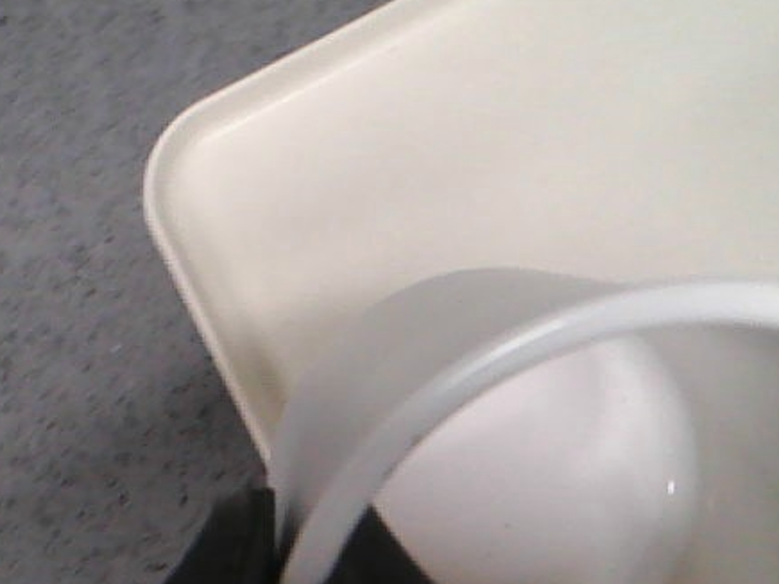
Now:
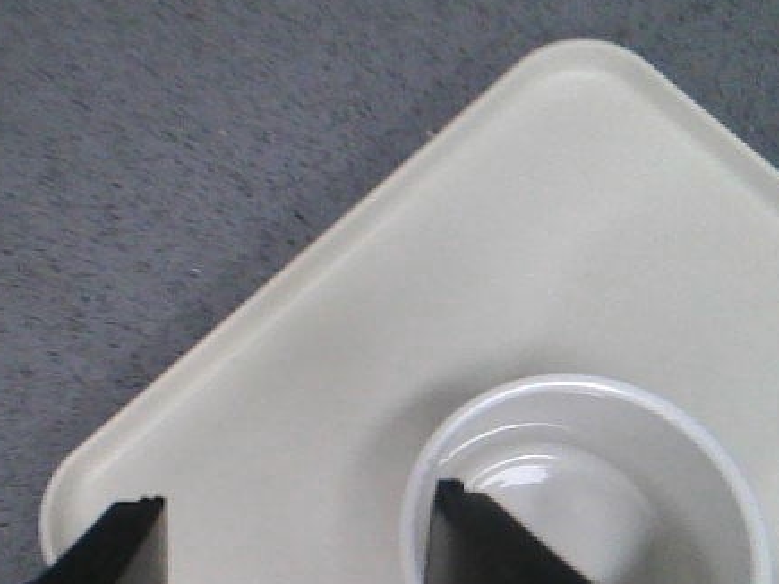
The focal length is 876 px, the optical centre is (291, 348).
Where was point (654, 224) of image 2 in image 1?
out of view
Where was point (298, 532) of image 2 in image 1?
[423, 242]
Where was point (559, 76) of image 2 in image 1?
out of view
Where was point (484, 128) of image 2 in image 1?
out of view
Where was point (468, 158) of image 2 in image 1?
out of view
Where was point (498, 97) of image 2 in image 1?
out of view
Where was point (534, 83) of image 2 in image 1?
out of view
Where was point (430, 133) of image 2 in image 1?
out of view
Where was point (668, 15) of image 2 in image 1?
out of view
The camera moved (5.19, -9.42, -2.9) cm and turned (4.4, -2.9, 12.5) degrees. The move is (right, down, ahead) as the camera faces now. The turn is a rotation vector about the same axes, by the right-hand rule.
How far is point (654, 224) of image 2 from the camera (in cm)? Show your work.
Same point in image 1: out of view, so can't triangulate
Estimated depth ≈ 34.1 cm
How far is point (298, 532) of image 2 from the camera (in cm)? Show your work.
Same point in image 1: (423, 242)
Lens distortion: small
With the camera's turn undone = (423, 242) rotated by (-4.4, 2.9, -12.5) degrees = (448, 278)
Disparity in y = 278 - 532 = -254 px
Pixels from centre = 278 - 348 = -70 px
Depth = (focal length × move down - pixels from centre × move ahead) / disparity = (876 × (-9.42) - (-70) × (-2.9)) / (-254) = (-8251.92 - 203) / (-254) = -8454.92 / (-254) = 33.3 cm
